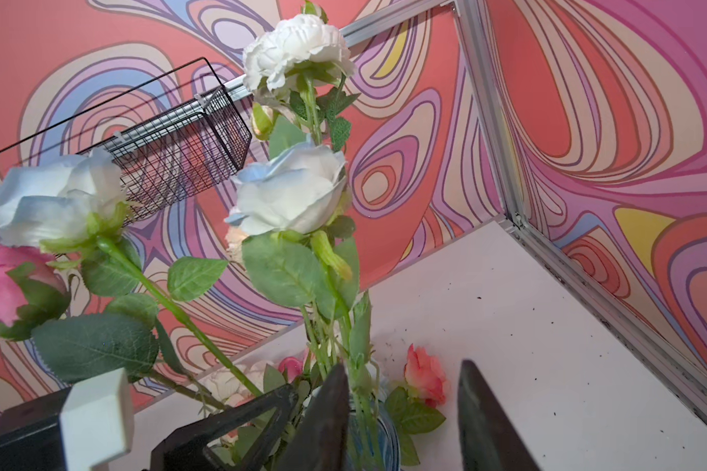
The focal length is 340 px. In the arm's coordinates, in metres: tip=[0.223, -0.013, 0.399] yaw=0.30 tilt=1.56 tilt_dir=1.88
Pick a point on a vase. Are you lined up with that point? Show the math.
Vase: pixel (391, 445)
Spot straight below the gripper: below the picture
Error right in the picture ≈ -0.074 m
Error up in the picture ≈ 0.085 m
Picture right, in the arm's axes = (cos(yaw), sin(yaw)) = (cos(0.30), sin(0.30)) = (0.955, 0.296)
Picture up, in the arm's axes = (-sin(yaw), cos(yaw)) = (-0.296, 0.955)
Move = error right · picture right + error up · picture up = -0.074 · (0.955, 0.296) + 0.085 · (-0.296, 0.955) = (-0.096, 0.059) m
New position = tip + move = (0.223, -0.013) + (-0.096, 0.059) = (0.127, 0.046) m
Distance to move = √((-0.096)² + 0.059²) = 0.113 m
Lined up (within 0.02 m)? 0.113 ≥ 0.02, so no
